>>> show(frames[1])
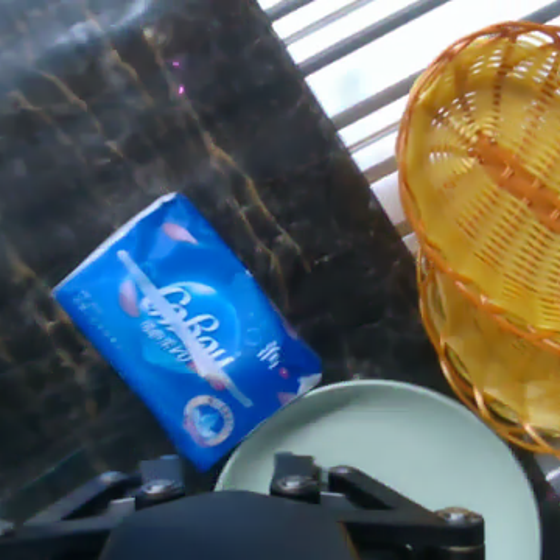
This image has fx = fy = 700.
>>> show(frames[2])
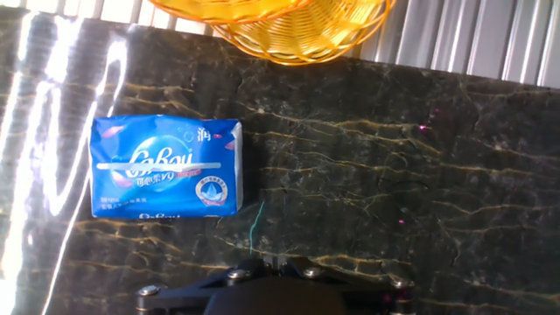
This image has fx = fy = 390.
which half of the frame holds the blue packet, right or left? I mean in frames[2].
Left.
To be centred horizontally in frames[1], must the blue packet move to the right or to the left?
Right.
